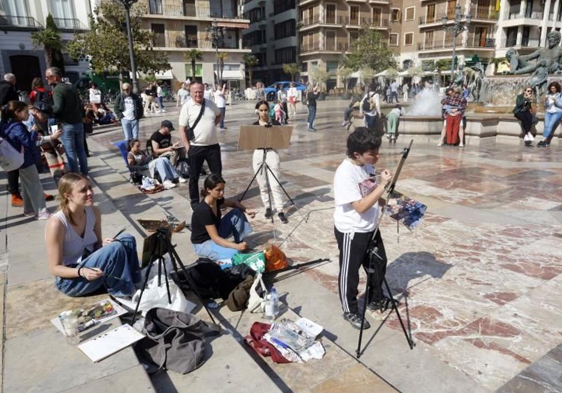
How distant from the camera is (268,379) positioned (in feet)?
8.82

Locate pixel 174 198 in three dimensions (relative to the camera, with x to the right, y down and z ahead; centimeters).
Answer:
(-187, 4, 729)

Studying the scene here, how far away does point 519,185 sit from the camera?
304 inches

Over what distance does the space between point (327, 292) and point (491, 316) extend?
145 centimetres

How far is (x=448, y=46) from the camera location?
152 ft

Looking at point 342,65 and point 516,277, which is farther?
point 342,65

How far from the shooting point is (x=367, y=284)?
3426 mm

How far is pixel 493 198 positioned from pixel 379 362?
5.02 metres

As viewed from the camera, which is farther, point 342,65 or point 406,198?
point 342,65

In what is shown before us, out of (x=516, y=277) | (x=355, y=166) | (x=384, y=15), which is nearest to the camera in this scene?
(x=355, y=166)

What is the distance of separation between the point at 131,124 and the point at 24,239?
6085mm

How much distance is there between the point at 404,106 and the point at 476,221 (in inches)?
591

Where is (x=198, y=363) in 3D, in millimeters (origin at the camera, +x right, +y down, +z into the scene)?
(-568, 1154, 2871)

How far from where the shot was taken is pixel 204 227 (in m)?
4.44

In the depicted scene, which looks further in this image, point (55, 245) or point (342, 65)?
point (342, 65)

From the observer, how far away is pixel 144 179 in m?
7.84

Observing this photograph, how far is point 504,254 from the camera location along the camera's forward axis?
15.9 feet

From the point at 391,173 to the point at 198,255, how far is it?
2.44m

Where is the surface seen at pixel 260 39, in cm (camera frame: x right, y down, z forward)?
(-298, -2273, 5966)

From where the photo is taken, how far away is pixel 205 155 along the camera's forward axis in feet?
20.4

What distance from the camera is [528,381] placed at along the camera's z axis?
2.86 m

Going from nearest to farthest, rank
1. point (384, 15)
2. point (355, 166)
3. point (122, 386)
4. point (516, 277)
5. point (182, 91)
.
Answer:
1. point (122, 386)
2. point (355, 166)
3. point (516, 277)
4. point (182, 91)
5. point (384, 15)

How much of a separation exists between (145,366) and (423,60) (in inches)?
2075
